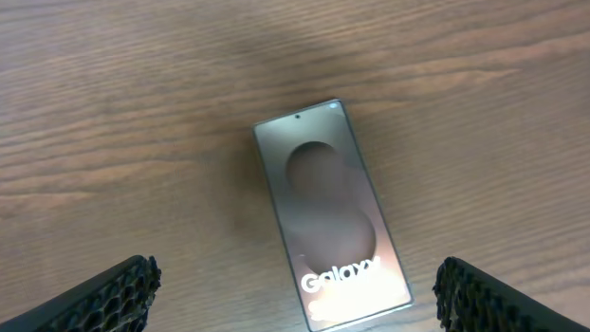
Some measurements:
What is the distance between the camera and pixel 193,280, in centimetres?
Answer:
I'd say 22.7 cm.
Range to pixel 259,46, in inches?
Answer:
Roughly 11.0 in from the viewpoint.
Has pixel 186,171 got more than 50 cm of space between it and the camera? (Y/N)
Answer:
N
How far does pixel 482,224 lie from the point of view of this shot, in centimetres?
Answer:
It's 23.1 cm away.
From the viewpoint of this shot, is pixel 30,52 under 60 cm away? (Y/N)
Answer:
Y
